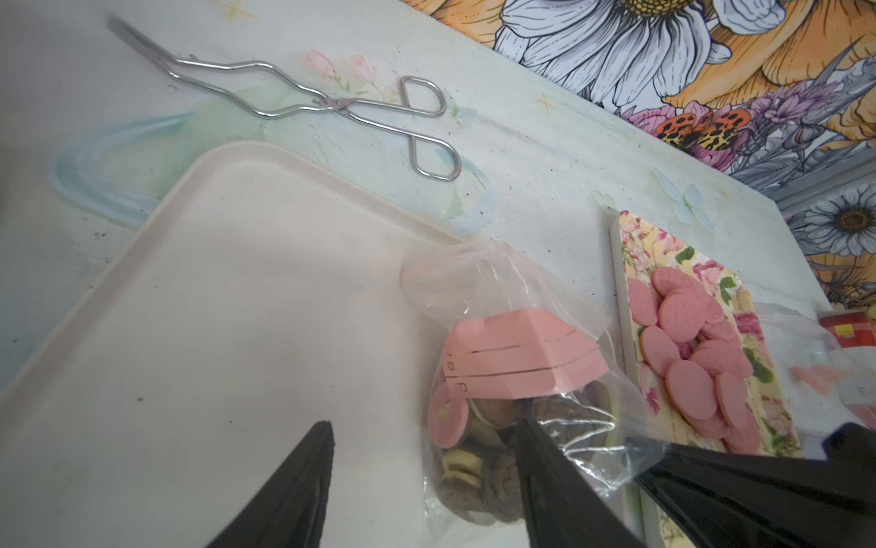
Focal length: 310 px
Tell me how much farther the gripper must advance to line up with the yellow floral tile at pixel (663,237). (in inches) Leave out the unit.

10.2

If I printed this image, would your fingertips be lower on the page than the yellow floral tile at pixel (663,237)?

yes

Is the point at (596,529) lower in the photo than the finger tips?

yes

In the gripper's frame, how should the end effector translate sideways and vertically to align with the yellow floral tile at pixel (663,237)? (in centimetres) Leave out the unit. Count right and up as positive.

[26.5, -4.2]

